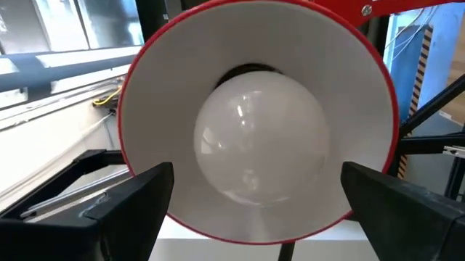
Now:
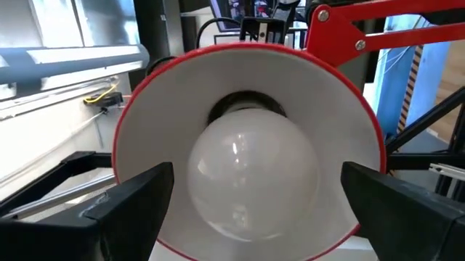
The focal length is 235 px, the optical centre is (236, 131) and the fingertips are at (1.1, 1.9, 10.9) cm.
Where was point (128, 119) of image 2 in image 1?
[129, 94]
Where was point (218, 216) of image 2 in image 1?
[229, 182]
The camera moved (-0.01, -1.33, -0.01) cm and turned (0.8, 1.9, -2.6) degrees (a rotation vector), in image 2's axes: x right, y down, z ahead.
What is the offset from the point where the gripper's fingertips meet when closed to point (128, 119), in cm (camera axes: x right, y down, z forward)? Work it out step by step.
In image 1: (129, 94)
Lens distortion: small
Without the rotation = (129, 94) rotated by (-0.8, -1.9, 2.6) degrees = (121, 92)
Parallax in y = 92 - 119 = -27 px
Pixels from centre = 92 - 131 = -39 px
Depth = (focal length * move down - pixels from centre * move ahead) / parallax = (235 * (-1.33) - (-39) * (-0.01)) / (-27) = (-312.55 - 0.39) / (-27) = -312.94 / (-27) = 11.6 cm
Right of the camera = (x - centre x) * depth / focal length = (128 - 236) * 11.6 / 235 = -5.3 cm
Down from the camera = (y - centre y) * depth / focal length = (119 - 131) * 11.6 / 235 = -0.6 cm
From the fingertips = (right, down, depth) - fingertips = (-5.3, -0.6, 11.6) - (1.1, 1.9, 10.9) = (-6.4, -2.5, 0.7) cm
If I closed now, would that point be between the fingertips? no
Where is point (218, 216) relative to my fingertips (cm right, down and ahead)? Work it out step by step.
In image 1: (229, 182)
Lens distortion: small
Without the rotation = (229, 182) rotated by (-0.8, -1.9, 2.6) degrees = (219, 185)
Parallax in y = 185 - 216 = -31 px
Pixels from centre = 185 - 131 = 54 px
Depth = (focal length * move down - pixels from centre * move ahead) / parallax = (235 * (-1.33) - 54 * (-0.01)) / (-31) = (-312.55 - (-0.54)) / (-31) = -312.01 / (-31) = 10.1 cm
Right of the camera = (x - centre x) * depth / focal length = (218 - 236) * 10.1 / 235 = -0.8 cm
Down from the camera = (y - centre y) * depth / focal length = (216 - 131) * 10.1 / 235 = 3.7 cm
From the fingertips = (right, down, depth) - fingertips = (-0.8, 3.7, 10.1) - (1.1, 1.9, 10.9) = (-1.9, 1.8, -0.8) cm
If I closed now, would that point be between the fingertips? maybe
